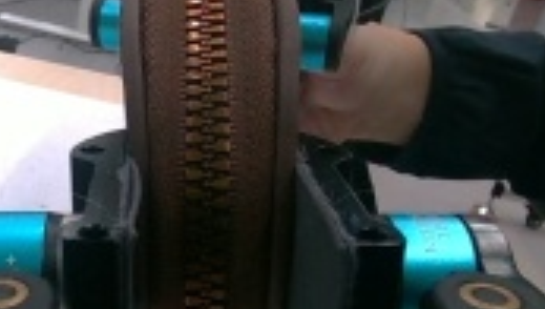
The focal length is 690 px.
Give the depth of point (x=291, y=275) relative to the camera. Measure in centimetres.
9.8 cm
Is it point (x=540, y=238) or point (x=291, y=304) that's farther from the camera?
Point (x=540, y=238)
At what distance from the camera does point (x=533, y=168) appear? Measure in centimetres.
39.7 cm
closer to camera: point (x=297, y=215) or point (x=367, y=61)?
Point (x=297, y=215)
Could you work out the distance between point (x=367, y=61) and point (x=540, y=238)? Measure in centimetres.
217.0 cm
